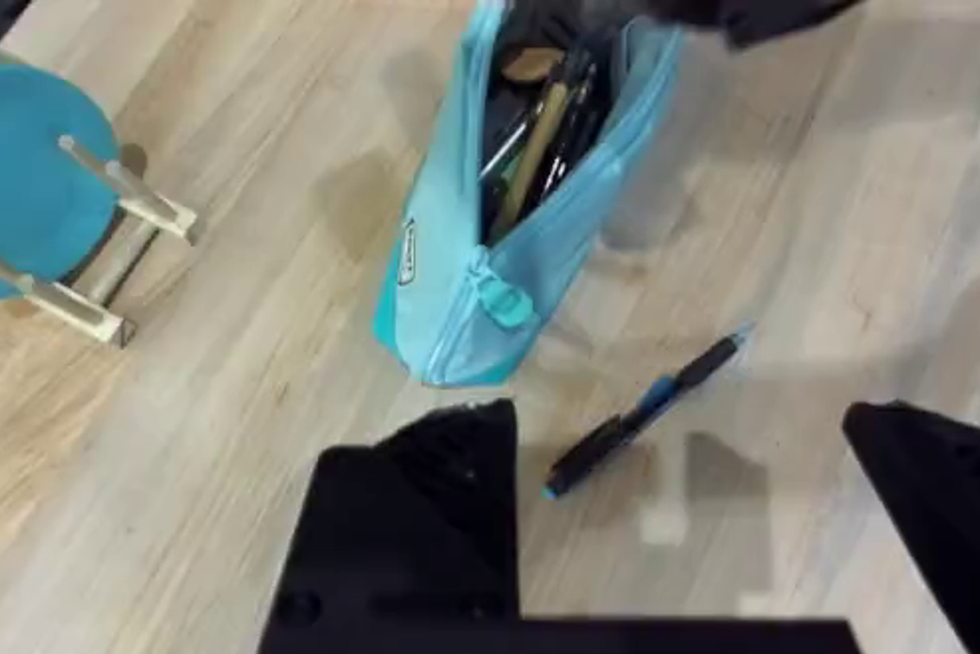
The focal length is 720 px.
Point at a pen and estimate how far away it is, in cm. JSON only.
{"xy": [615, 434], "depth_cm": 38.1}
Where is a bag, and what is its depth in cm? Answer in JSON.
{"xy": [470, 299], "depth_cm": 30.7}
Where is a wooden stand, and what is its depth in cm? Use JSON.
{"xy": [163, 217], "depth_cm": 38.9}
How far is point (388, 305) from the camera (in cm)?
37.5
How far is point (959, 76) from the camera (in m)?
0.440
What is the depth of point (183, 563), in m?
0.369
